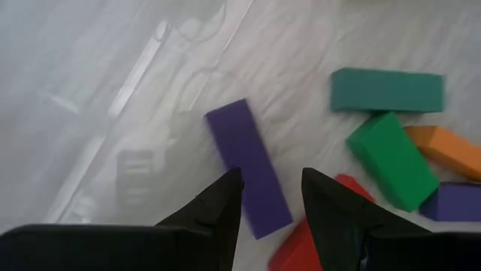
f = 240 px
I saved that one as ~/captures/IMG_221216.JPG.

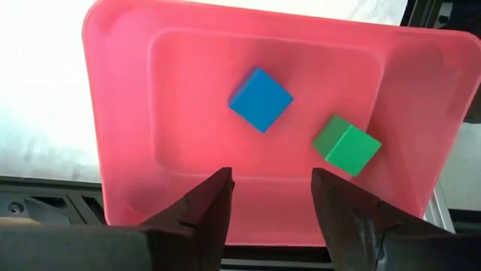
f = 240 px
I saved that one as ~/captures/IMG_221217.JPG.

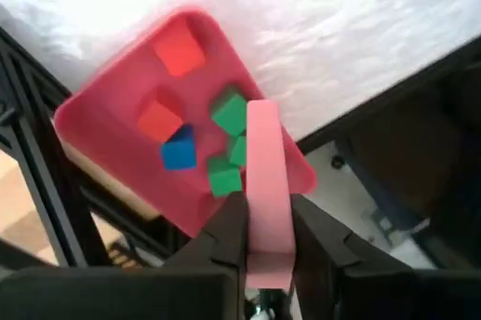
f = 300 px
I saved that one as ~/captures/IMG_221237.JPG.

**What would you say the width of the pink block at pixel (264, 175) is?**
1.4 cm

